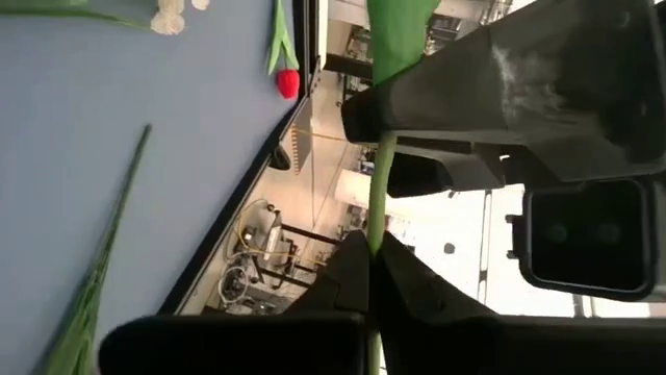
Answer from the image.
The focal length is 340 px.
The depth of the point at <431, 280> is three inches.
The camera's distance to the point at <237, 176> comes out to twenty inches.
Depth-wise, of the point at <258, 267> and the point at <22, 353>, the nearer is the point at <22, 353>.
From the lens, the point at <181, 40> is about twelve inches away.
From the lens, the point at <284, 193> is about one hundred thirty-seven inches away.
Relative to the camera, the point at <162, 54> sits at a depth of eleven inches.
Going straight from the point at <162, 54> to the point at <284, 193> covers one hundred twenty-six inches.
